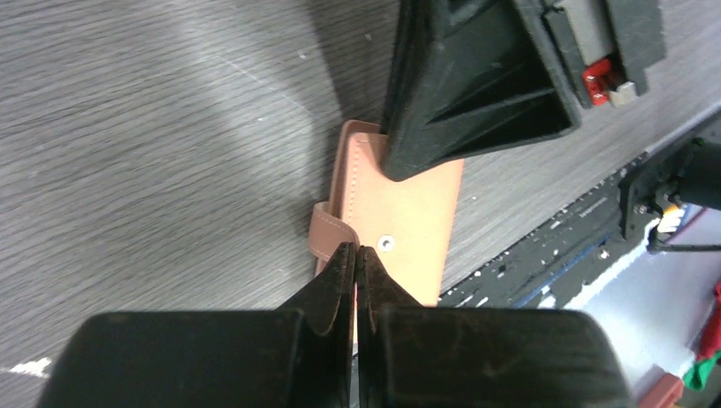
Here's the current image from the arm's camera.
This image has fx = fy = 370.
estimated depth of the surface at <251, 42> ... 147 millimetres
the surface at <125, 118> distance to camera ... 134 millimetres
the surface at <468, 366> range from camera ... 31 millimetres
the surface at <587, 162> ↔ the surface at <468, 366> distance ... 325 millimetres
est. distance the surface at <638, 52> to the surface at <514, 52> ... 33 millimetres
